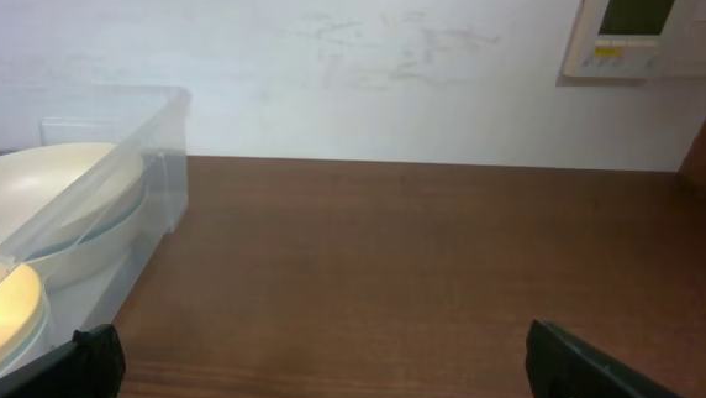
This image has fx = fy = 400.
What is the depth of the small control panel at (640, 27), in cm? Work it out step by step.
Physical size ≈ 12.6 cm
Edges: (575, 27), (681, 27)
Apparent size = 681 - 575 = 106 px
Distance from the camera = focal length × physical size / apparent size = 400 × 12.6 / 106 = 47.5 cm
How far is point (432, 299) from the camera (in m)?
0.357
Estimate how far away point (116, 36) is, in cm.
55.0
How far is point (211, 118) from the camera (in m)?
0.600
